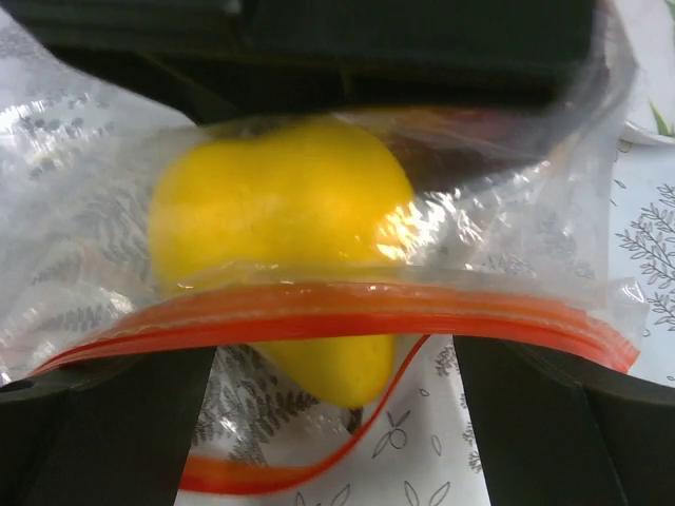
Question: From fingertips to the yellow fruit located at x=310, y=192, what's the distance?
Answer: Distance is 5.6 cm.

